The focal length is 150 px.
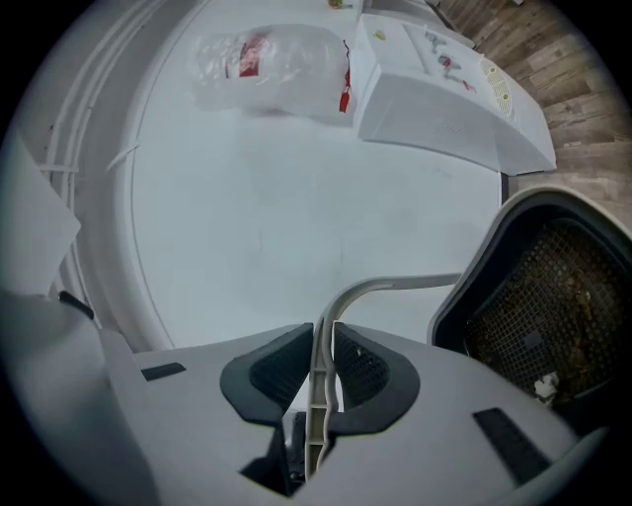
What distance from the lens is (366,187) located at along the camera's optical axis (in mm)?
462

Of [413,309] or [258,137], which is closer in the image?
[258,137]

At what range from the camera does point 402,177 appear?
445mm

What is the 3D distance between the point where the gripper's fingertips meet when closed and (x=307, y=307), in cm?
49.1

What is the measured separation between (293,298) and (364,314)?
289 mm

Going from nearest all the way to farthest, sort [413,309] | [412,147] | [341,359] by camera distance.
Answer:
1. [341,359]
2. [412,147]
3. [413,309]

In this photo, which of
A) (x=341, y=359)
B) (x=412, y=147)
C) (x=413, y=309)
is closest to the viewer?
(x=341, y=359)

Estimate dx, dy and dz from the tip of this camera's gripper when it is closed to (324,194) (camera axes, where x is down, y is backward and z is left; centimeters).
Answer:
(-24.1, -36.9, -2.3)

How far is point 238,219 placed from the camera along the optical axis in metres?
0.506

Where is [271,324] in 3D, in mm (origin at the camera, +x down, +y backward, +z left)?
(320, -595, 211)

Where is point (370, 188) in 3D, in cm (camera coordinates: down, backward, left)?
(-20.9, -46.2, -17.0)

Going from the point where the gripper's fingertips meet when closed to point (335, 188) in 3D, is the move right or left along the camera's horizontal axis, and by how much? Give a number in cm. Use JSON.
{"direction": "right", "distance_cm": 5.9}

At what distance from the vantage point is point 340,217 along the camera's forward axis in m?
0.489

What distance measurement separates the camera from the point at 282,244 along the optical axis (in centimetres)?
51.7

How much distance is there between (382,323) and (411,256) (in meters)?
0.298

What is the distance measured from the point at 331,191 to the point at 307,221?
129 mm

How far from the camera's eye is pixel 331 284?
0.539 m

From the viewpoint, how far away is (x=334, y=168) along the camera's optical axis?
0.455m

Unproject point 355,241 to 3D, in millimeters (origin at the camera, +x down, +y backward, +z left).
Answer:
(-32, -503, -125)

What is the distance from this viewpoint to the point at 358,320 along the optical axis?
1.841 feet

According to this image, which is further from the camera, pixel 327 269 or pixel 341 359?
pixel 327 269

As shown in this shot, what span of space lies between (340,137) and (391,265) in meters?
0.481

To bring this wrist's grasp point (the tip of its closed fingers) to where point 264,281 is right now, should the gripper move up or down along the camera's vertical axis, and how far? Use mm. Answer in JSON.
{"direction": "down", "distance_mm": 63}

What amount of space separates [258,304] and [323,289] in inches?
11.16

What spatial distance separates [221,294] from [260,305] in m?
0.189

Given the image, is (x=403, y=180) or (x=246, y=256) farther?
(x=246, y=256)

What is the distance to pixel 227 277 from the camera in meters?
0.557
